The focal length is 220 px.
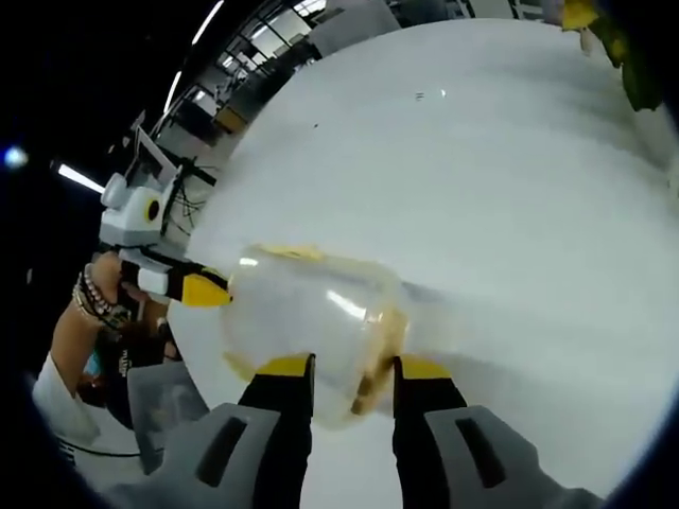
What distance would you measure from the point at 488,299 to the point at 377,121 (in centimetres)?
28.6

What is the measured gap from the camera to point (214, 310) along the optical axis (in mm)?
359

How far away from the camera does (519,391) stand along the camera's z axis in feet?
0.347

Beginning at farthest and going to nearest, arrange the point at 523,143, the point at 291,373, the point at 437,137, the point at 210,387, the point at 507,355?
the point at 210,387
the point at 437,137
the point at 523,143
the point at 507,355
the point at 291,373

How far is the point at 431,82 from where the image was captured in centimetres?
26.6

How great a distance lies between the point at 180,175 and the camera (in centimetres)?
55.3

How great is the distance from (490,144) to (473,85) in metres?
0.143

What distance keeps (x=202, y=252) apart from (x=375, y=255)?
492mm

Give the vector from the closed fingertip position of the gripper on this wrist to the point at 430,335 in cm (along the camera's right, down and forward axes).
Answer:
(5.3, 0.6, 3.4)

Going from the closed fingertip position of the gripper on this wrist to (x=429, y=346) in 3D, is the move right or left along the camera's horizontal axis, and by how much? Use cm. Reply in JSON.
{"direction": "right", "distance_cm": 5.2}

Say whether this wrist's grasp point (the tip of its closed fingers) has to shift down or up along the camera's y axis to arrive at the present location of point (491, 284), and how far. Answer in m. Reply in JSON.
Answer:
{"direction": "up", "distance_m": 0.035}

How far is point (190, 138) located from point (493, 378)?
6.230 metres

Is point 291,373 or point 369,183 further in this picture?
point 369,183

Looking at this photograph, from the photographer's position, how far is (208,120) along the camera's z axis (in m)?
3.924

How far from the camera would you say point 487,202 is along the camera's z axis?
0.556ft

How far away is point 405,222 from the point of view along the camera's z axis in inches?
8.25

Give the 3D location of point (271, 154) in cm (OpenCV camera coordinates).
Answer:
(-17.9, -24.0, 45.8)

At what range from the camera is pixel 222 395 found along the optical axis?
27.6cm

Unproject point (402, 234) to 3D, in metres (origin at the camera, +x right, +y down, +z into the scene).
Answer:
(0.051, -0.022, 0.207)

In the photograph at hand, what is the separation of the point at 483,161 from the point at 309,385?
0.236 metres

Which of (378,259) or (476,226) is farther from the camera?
(378,259)

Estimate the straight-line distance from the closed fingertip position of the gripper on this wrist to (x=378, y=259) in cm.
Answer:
10.2

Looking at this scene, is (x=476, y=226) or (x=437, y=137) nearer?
(x=476, y=226)

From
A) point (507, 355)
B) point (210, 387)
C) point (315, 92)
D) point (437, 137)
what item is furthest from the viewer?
point (315, 92)

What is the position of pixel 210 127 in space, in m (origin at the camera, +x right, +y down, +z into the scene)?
(-3.378, -3.193, 4.036)

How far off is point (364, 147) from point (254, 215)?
9.10 inches

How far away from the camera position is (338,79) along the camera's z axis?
457 mm
